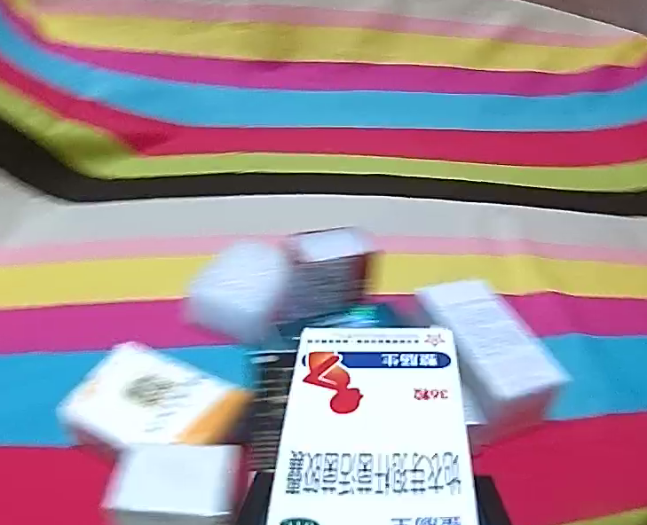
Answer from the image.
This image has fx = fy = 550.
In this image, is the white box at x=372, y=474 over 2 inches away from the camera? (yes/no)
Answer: Yes
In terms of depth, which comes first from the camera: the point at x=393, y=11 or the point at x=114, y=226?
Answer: the point at x=114, y=226
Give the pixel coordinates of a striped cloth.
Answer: x=314, y=85
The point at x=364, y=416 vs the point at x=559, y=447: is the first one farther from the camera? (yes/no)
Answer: No
